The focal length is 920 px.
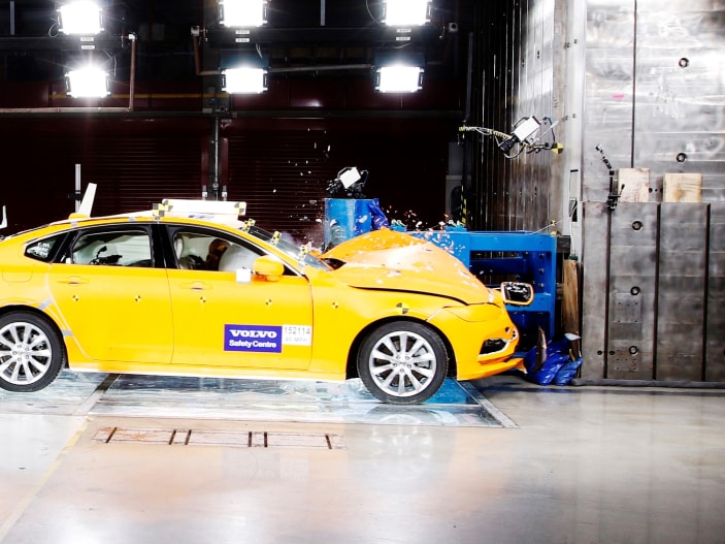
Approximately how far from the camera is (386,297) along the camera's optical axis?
6.96 metres

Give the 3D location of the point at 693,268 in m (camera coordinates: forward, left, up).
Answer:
(8.39, -2.92, 0.03)

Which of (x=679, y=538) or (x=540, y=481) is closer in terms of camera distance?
(x=679, y=538)

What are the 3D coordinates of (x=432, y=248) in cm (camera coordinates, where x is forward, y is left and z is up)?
(794, -60, 20)

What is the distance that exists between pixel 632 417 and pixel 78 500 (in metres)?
4.32

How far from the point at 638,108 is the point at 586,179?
78 centimetres

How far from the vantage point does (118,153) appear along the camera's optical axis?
51.7ft

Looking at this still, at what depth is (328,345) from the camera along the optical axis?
6886mm

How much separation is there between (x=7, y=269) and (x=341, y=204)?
3568 mm

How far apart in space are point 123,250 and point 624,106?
459 centimetres

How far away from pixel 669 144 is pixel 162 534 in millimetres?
6101

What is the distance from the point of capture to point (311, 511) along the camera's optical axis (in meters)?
4.62

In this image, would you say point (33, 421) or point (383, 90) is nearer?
point (33, 421)

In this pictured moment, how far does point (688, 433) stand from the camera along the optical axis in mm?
6730

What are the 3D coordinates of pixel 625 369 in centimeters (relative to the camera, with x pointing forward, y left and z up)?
(844, -235, -87)

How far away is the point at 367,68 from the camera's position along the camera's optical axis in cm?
1459

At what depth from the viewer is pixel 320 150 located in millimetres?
15590

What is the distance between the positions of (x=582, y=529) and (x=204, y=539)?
71.8 inches

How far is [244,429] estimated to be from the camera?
6.27m

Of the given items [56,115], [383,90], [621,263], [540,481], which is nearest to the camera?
[540,481]

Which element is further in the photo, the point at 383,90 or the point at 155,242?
the point at 383,90

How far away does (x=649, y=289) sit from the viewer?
839cm

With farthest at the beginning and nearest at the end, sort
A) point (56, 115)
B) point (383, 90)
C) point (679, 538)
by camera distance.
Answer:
point (56, 115), point (383, 90), point (679, 538)
